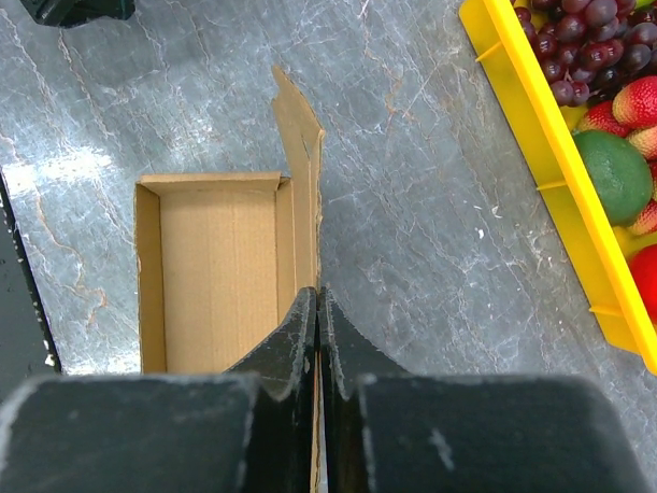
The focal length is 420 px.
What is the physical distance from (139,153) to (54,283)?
0.11 m

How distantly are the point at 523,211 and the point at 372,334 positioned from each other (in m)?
0.18

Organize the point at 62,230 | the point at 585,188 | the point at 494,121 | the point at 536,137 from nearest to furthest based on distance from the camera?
1. the point at 62,230
2. the point at 585,188
3. the point at 536,137
4. the point at 494,121

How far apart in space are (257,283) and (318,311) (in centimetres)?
20.5

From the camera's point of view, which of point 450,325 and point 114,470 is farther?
point 450,325

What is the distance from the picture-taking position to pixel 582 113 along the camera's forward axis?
1.271 ft

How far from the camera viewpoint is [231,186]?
0.980ft

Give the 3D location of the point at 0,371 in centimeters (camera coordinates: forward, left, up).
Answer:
(28.9, 23.0, -8.8)

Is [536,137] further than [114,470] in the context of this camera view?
Yes

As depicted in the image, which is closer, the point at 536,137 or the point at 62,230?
the point at 62,230

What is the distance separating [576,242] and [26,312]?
0.44m

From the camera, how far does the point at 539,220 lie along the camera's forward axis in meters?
0.39

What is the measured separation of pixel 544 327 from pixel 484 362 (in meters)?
0.07

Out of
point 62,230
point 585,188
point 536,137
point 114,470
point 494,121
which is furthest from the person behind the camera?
point 494,121

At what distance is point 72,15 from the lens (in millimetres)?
256

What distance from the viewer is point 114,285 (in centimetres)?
30.6

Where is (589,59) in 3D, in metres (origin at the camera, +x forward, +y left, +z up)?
(0.334, -0.208, 0.149)

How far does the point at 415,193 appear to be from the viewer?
0.36m

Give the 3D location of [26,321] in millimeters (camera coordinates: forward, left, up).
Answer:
(292, 215, -53)

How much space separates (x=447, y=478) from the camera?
30 mm

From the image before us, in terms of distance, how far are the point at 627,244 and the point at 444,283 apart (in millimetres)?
190

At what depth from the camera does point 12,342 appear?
0.29 m

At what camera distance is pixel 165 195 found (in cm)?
30.3
